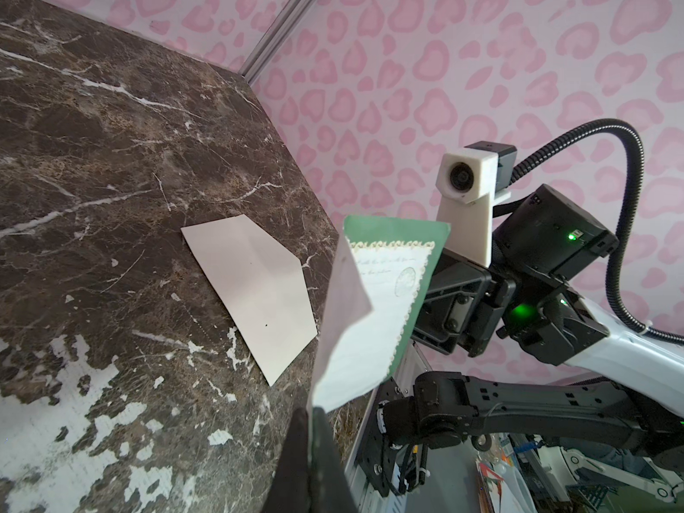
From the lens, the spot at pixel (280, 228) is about 53.5 centimeters away.
